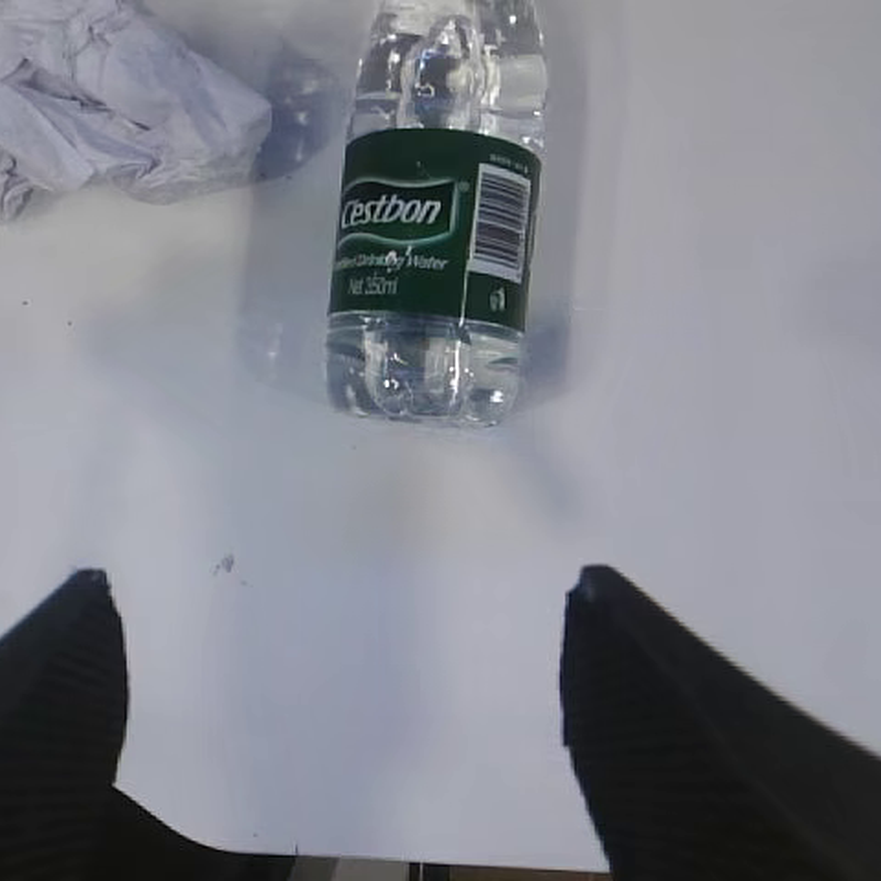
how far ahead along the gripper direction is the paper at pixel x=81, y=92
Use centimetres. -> 21.4 centimetres.
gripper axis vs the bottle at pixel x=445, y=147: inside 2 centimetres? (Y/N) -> N.
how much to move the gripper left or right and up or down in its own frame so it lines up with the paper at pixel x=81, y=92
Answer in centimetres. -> 7.9 centimetres to the left, 4.4 centimetres up.
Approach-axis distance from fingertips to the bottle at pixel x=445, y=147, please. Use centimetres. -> 16.5 centimetres.
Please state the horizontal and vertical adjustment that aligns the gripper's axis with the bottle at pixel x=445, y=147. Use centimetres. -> 3.4 centimetres to the right, 3.4 centimetres up.
